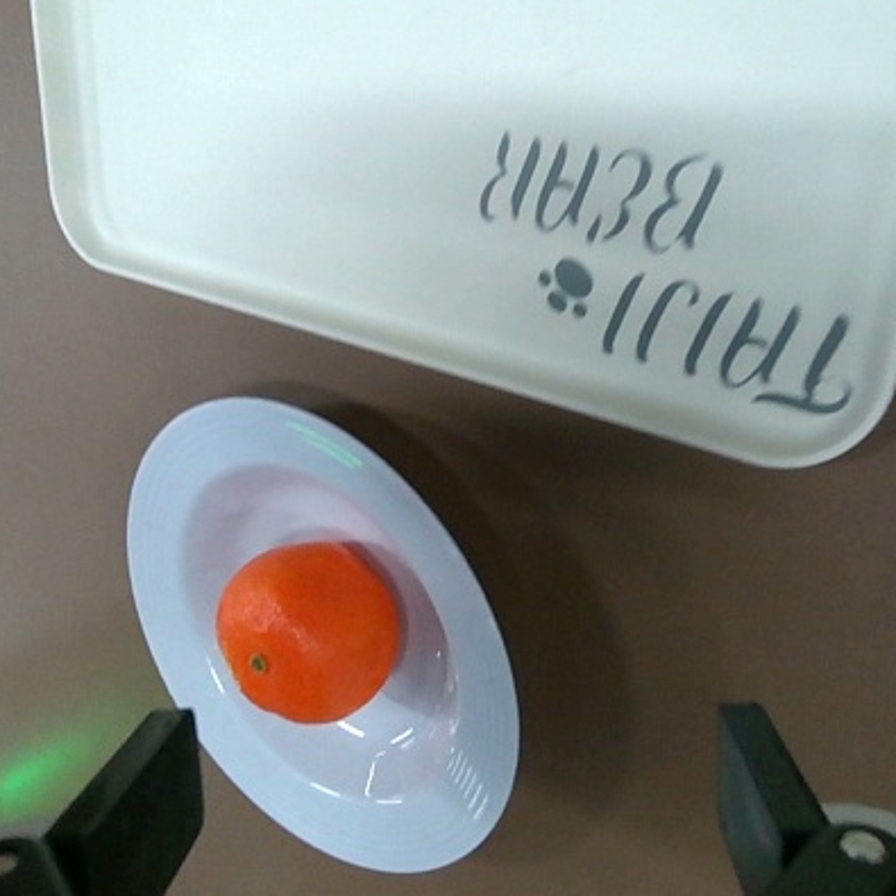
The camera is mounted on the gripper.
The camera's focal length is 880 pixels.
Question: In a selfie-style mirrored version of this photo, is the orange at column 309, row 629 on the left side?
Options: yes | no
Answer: no

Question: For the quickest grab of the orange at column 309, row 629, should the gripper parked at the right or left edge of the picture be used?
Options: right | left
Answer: left

